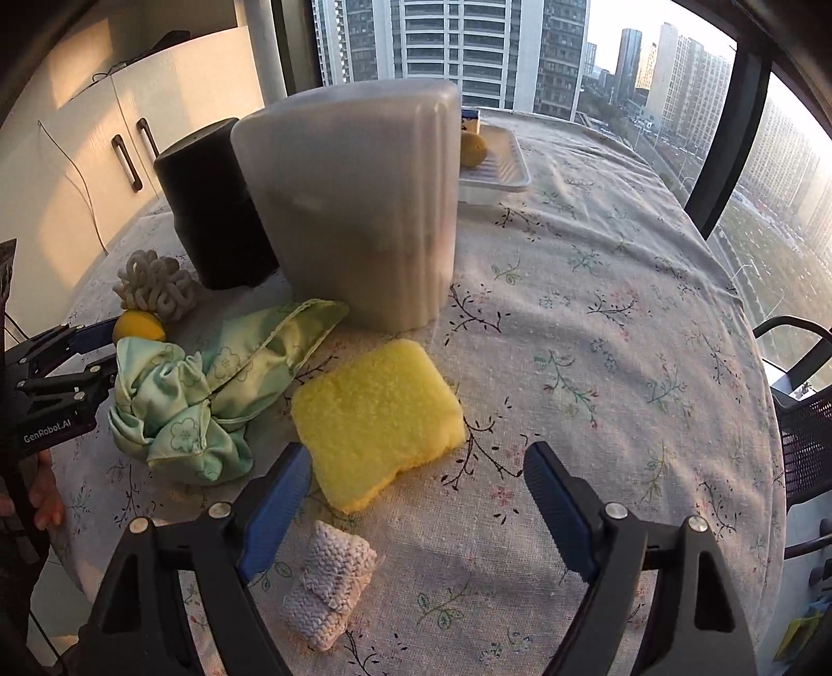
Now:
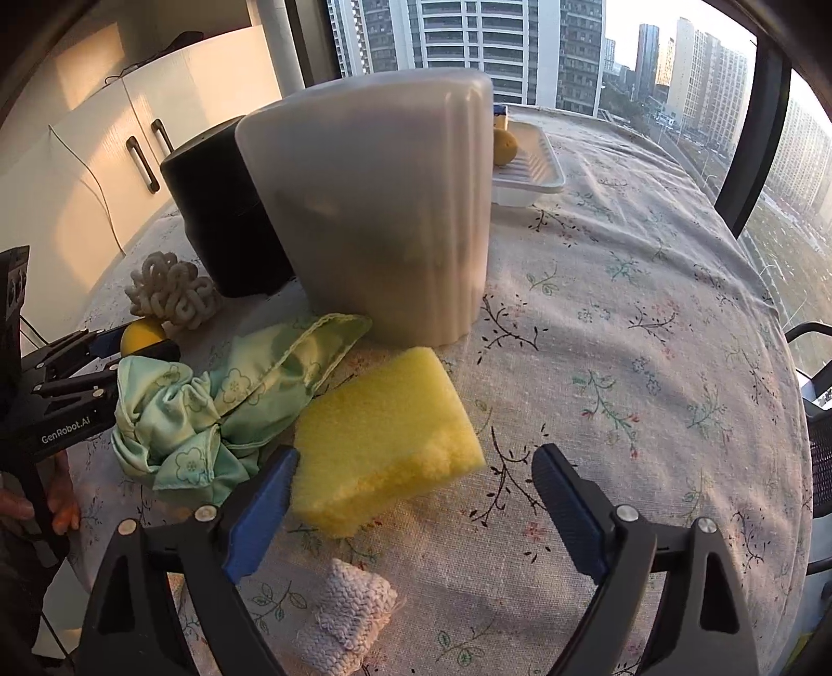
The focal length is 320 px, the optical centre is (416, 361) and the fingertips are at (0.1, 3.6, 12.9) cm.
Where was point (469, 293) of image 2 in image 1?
[437, 282]
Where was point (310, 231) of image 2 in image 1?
[298, 225]
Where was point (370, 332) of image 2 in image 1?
[347, 317]
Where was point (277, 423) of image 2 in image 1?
[262, 399]
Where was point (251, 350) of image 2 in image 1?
[240, 330]
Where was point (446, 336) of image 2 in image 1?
[416, 321]
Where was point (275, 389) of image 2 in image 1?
[261, 367]
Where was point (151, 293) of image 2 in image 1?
[134, 289]
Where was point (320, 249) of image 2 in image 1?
[305, 240]
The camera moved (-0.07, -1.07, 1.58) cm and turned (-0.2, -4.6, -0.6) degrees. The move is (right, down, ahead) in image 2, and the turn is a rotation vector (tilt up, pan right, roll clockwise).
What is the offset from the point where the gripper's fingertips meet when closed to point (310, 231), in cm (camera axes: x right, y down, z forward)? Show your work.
Match in image 1: (298, 225)
Lens distortion: too large to triangulate
Depth by eye ≈ 12.2 cm
Right of the camera ≈ -4.5 cm
Down from the camera ≈ -5.5 cm
From the fingertips = (right, down, depth) − fingertips = (-4.5, -5.5, 12.2) − (0.1, 3.6, 12.9) = (-4.6, -9.1, -0.7) cm
Between the fingers? no
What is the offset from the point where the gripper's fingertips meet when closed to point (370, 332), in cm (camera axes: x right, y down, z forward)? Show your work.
Match in image 1: (347, 317)
Lens distortion: small
Without the rotation = (347, 317) rotated by (0.2, 4.6, 0.6) degrees = (374, 316)
Shift in y = 316 − 332 = -16 px
Pixels from centre = 316 − 361 = -45 px
Depth = (focal length × move down − pixels from centre × move ahead) ÷ shift = (320 × (-1.07) − (-45) × 1.58) ÷ (-16) = (-342.4 − (-71.1)) ÷ (-16) = -271.3 ÷ (-16) = 17.0 cm
Right of the camera = (x − centre x) × depth ÷ focal length = (370 − 416) × 17.0 ÷ 320 = -2.4 cm
Down from the camera = (y − centre y) × depth ÷ focal length = (332 − 361) × 17.0 ÷ 320 = -1.5 cm
From the fingertips = (right, down, depth) − fingertips = (-2.4, -1.5, 17.0) − (0.1, 3.6, 12.9) = (-2.5, -5.1, 4.1) cm
Between the fingers? no
